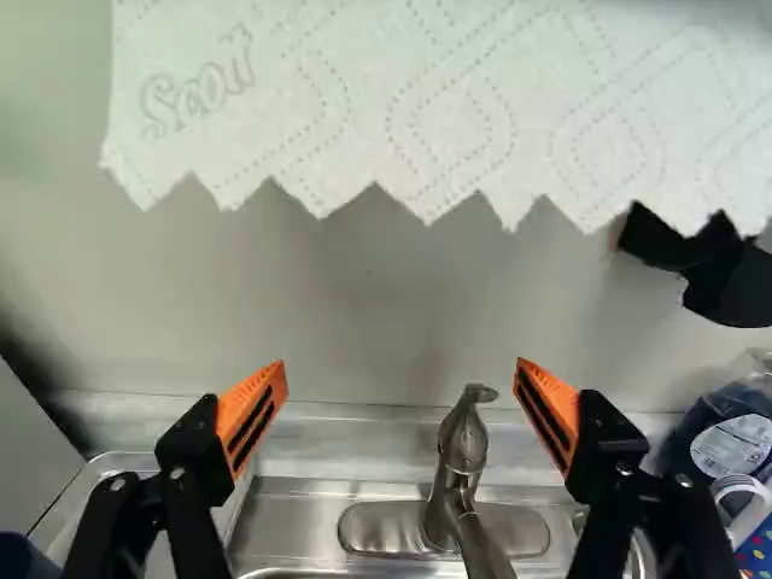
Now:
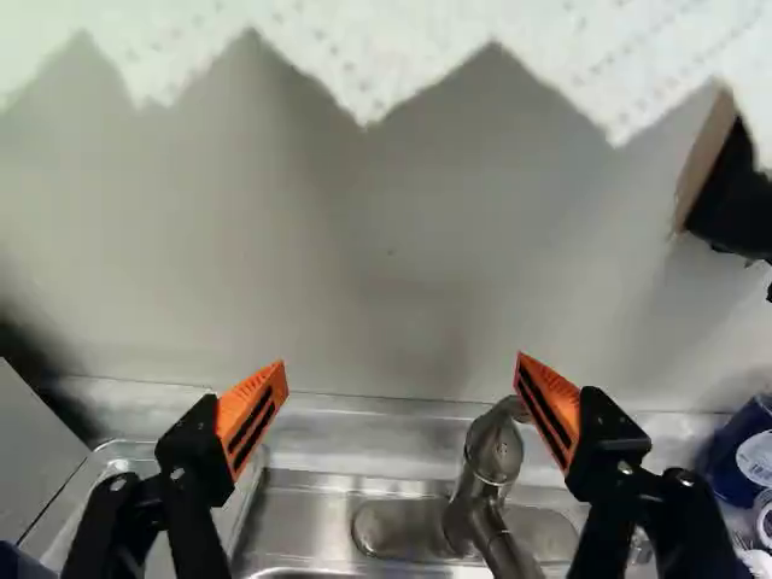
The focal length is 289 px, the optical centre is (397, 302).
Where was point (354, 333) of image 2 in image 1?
[340, 343]
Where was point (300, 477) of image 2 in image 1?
[290, 483]
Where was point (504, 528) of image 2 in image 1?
[471, 512]
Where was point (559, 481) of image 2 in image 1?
[535, 480]
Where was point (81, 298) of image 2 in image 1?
[86, 314]
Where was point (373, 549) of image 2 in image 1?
[358, 548]
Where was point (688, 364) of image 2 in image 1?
[640, 367]
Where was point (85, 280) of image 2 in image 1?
[92, 298]
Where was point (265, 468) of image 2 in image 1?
[256, 476]
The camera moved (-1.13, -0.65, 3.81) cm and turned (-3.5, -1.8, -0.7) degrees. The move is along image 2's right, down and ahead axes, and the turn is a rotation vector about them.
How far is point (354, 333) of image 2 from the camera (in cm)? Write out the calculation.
In image 1: (340, 343)
Lens distortion: small
Corrected for the turn = (340, 343) rotated by (3.5, 1.8, 0.7) degrees = (349, 324)
Shift in y = 324 − 333 = -9 px, too small to triangulate
Depth by eye ≈ 32.2 cm
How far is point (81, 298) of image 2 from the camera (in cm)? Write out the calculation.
In image 1: (86, 314)
Lens distortion: too large to triangulate
Depth by eye ≈ 31.1 cm
